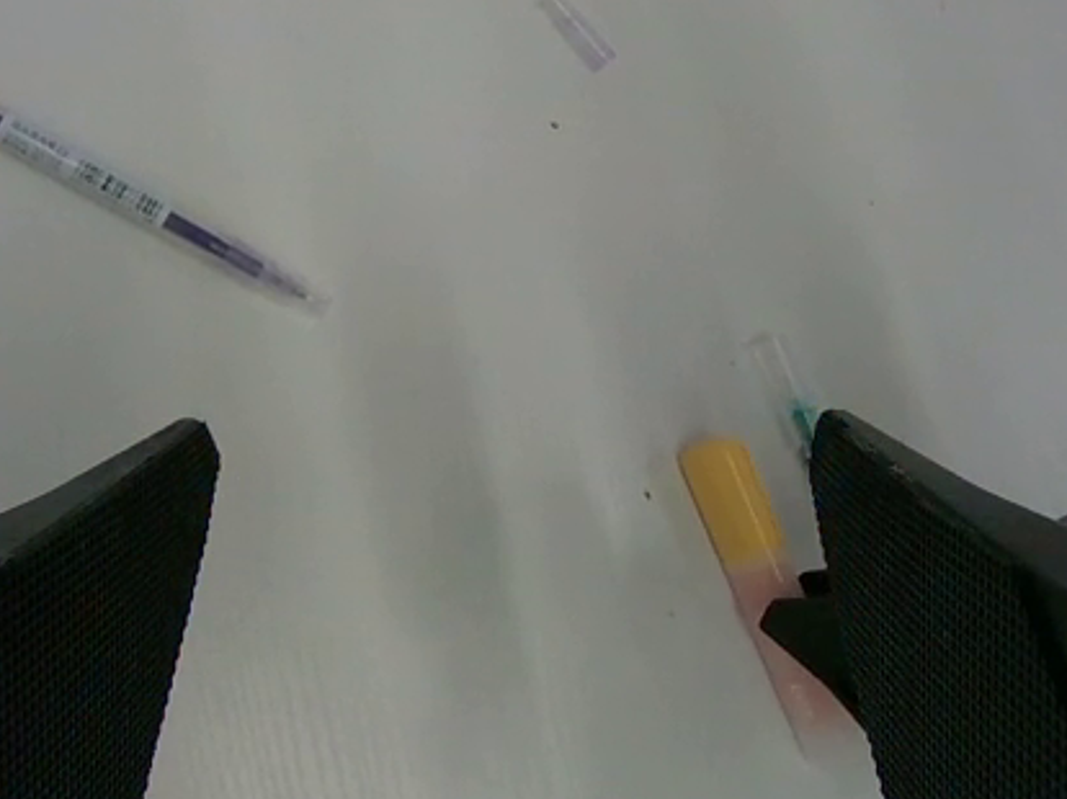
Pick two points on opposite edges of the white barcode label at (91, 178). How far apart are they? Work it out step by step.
True size ≈ 4.7 cm
Endpoints: (2, 126), (162, 219)
Apparent size = √((162 − 2)² + (219 − 126)²) = 185 px
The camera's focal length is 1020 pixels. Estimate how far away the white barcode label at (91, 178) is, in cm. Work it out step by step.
Distance from the camera = focal length × true size / apparent size = 1020 × 4.7 / 185 = 25.9 cm
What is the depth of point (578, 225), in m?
0.36
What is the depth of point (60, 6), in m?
0.29
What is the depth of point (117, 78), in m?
0.29
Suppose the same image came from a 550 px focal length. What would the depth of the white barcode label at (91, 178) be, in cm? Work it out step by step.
Distance from the camera = focal length × true size / apparent size = 550 × 4.7 / 185 = 14.0 cm
